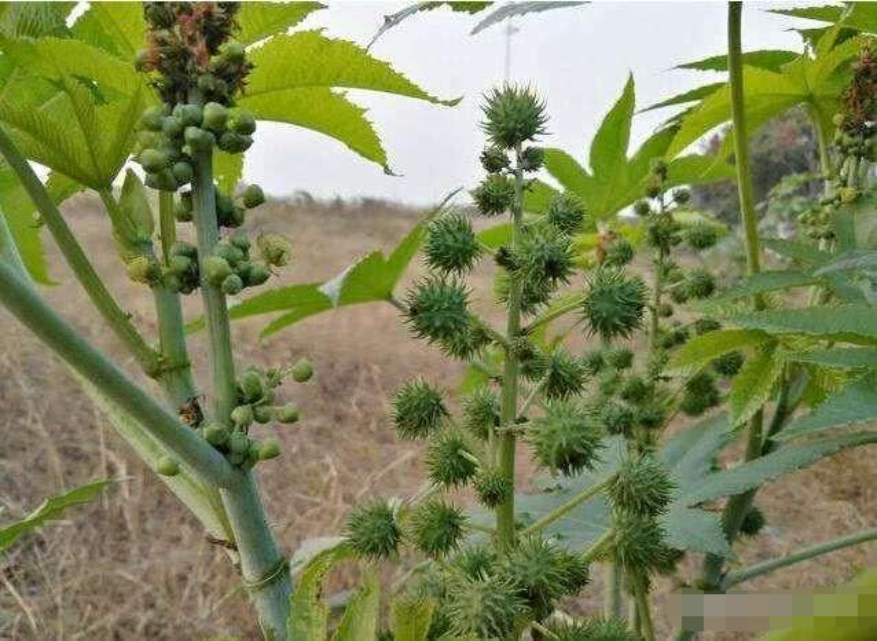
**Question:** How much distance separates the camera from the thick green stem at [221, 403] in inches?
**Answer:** 21.3 inches

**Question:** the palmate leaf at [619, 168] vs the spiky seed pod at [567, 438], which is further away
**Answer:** the palmate leaf

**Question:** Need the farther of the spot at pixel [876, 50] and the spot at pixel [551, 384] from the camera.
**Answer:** the spot at pixel [876, 50]

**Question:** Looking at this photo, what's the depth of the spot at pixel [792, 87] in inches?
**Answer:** 29.8 inches

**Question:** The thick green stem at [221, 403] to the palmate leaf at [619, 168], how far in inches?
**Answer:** 14.5 inches

